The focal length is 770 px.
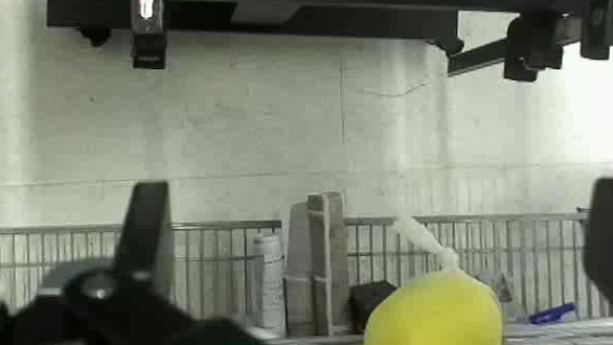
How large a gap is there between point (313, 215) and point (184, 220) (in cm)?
24.2

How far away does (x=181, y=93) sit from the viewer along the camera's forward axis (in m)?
1.176

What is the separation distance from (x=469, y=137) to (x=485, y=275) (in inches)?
8.63

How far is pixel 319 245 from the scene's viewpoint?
3.415 feet

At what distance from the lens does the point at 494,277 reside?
1.194m

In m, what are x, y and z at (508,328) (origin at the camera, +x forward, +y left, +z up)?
(0.544, -0.137, -0.106)

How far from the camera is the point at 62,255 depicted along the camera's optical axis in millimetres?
1096

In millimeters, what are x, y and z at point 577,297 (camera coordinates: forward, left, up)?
(1230, -414, -190)

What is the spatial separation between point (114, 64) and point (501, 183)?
2.113 ft

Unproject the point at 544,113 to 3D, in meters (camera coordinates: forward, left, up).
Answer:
(1.273, -0.382, 0.097)

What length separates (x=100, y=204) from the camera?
1160 mm

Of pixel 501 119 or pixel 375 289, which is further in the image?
pixel 501 119

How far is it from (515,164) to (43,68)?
761 millimetres

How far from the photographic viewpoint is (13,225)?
3.732 feet

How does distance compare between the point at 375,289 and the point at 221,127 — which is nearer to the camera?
the point at 375,289

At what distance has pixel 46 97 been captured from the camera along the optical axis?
114.2cm

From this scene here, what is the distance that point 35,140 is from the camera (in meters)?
1.140

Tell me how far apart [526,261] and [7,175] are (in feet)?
2.638

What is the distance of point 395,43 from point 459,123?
0.542 feet

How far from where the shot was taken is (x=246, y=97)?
1.193 meters
